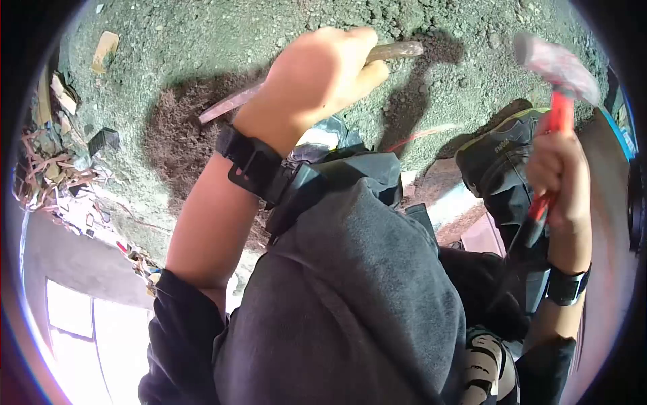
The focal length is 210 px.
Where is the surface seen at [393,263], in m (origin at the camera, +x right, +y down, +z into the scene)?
(0.037, 0.032, 0.109)

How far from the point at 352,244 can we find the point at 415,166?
0.402 m

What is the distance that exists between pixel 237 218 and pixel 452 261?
0.320 metres

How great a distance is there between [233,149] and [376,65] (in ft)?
0.426

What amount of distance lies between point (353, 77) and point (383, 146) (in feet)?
0.846

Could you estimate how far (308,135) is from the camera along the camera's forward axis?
0.865 feet

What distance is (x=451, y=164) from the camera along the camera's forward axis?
17.03 inches

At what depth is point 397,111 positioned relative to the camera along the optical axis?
0.305m

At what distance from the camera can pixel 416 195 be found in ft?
1.921

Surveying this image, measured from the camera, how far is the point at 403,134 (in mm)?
349

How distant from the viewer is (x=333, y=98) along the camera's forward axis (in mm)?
138

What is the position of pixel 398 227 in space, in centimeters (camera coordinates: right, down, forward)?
(4.8, 1.5, 13.5)

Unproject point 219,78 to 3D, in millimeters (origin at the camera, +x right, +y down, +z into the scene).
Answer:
(-147, -171, 213)

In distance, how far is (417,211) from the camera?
0.257 meters

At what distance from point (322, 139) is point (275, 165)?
134mm

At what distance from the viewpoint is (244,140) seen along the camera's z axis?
0.430 ft

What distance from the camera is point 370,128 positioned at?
1.107 ft
